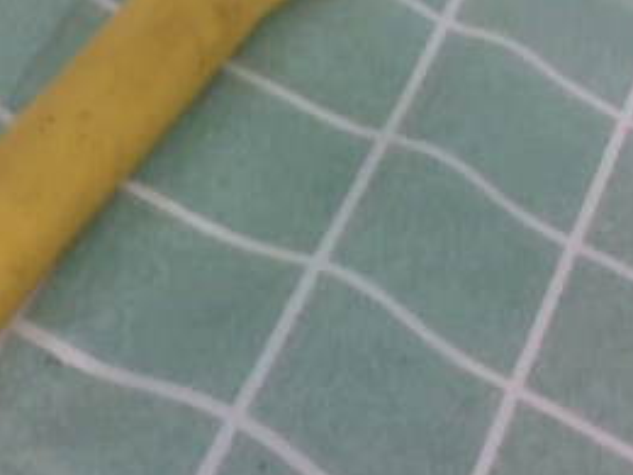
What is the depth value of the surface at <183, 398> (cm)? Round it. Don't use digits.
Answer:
Twenty-seven centimetres.
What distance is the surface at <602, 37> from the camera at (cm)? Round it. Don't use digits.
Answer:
Thirty-five centimetres.
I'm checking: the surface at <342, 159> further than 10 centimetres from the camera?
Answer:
Yes.
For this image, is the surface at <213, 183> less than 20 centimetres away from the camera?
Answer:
No.
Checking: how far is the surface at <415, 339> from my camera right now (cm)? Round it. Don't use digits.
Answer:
Thirty centimetres.
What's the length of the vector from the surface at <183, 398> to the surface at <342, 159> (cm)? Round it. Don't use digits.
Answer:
Seven centimetres.
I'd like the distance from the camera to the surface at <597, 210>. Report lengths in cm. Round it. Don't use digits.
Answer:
Thirty-two centimetres.
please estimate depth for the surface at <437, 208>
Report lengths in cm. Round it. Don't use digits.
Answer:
Thirty-one centimetres.
